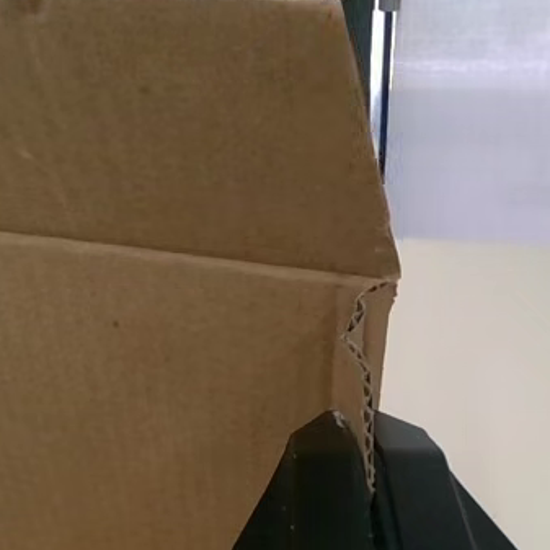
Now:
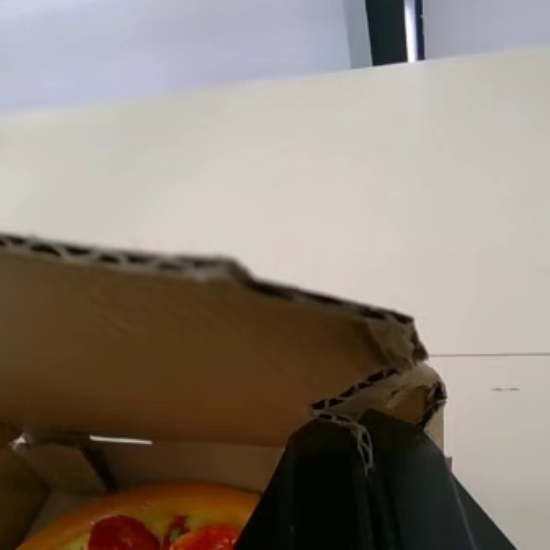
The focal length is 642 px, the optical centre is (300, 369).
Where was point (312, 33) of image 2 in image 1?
hidden
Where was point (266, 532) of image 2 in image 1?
on the gripper
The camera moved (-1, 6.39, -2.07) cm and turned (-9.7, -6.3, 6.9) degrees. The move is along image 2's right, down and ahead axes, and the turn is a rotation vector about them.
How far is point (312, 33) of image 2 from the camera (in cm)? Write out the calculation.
Same point in image 1: hidden, so can't triangulate
Depth ≈ 69.7 cm
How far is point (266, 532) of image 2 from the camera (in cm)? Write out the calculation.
Same point in image 1: it moves with the camera, so can't triangulate
Depth ≈ 7.0 cm
